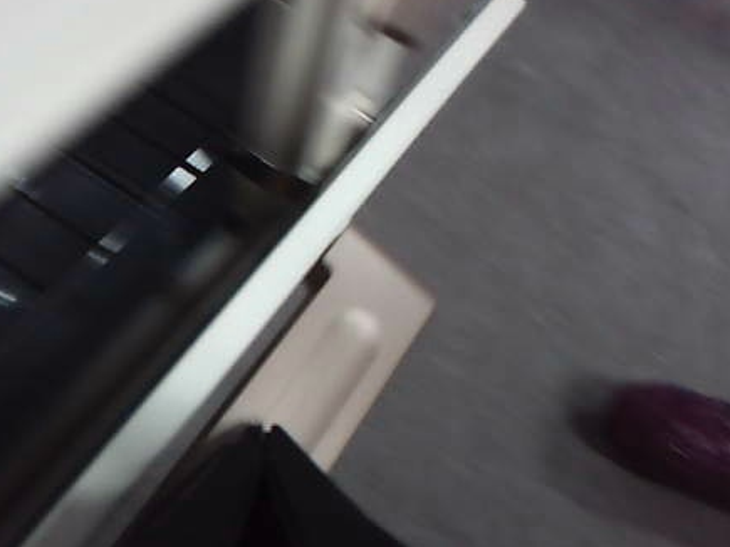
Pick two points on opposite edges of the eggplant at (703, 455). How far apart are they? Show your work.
Physical size ~ 4.2 cm
Edges: (687, 493), (727, 404)
Size in pixels = sqrt((727 - 687)**2 + (493 - 404)**2) = 98 px
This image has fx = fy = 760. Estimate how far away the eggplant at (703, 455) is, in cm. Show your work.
Distance = focal length * physical size / size in pixels = 760 * 4.2 / 98 = 32.6 cm
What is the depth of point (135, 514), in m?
0.138
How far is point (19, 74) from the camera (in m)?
0.136
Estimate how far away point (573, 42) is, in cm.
46.7
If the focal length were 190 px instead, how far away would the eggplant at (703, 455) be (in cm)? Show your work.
Distance = focal length * physical size / size in pixels = 190 * 4.2 / 98 = 8.1 cm
